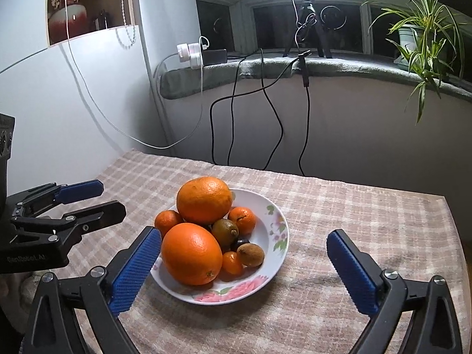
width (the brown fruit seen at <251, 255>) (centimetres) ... 2.8
